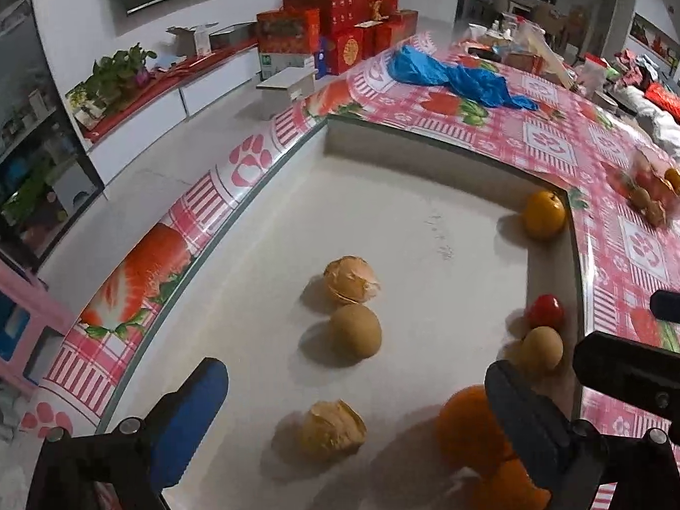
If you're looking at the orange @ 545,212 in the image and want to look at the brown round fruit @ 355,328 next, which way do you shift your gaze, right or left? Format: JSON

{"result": "left"}

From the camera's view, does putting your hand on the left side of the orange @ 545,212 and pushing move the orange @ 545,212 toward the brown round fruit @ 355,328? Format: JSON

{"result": "no"}

